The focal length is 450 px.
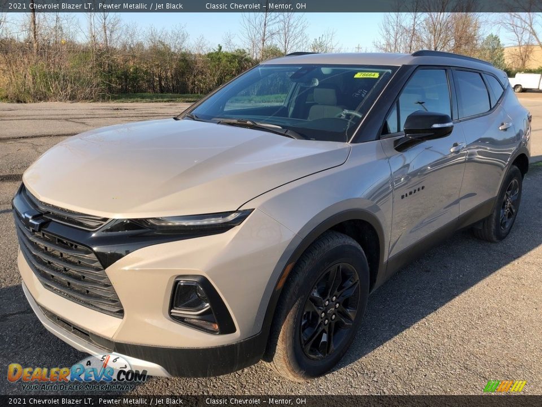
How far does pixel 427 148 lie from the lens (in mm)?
3189

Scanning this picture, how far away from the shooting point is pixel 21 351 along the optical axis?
2684 millimetres

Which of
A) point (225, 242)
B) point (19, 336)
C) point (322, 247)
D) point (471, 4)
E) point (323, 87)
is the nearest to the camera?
point (225, 242)

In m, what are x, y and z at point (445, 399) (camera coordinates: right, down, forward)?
(0.98, 1.10, 2.52)

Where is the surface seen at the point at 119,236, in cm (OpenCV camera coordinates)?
(-66, 14, 196)

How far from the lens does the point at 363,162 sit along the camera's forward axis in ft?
8.78

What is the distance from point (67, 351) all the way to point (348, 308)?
67.3 inches

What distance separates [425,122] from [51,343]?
2.70 metres

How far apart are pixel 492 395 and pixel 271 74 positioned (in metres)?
2.83

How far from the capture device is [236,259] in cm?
199

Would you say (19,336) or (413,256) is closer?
(19,336)

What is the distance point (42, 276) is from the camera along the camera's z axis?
2285 mm

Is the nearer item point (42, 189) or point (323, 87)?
point (42, 189)

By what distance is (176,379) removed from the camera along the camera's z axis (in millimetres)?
2549

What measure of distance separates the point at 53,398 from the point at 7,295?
119cm

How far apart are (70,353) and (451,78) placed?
353 centimetres

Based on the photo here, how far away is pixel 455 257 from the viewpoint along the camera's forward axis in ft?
14.5

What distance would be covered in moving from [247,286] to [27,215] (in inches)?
45.9

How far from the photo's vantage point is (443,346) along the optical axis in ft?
9.81

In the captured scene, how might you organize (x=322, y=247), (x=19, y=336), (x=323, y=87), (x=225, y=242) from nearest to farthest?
(x=225, y=242)
(x=322, y=247)
(x=19, y=336)
(x=323, y=87)

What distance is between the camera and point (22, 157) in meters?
7.18

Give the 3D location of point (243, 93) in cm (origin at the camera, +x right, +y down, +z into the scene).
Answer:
(-23, -93, 380)

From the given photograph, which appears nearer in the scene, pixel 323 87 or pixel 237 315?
pixel 237 315
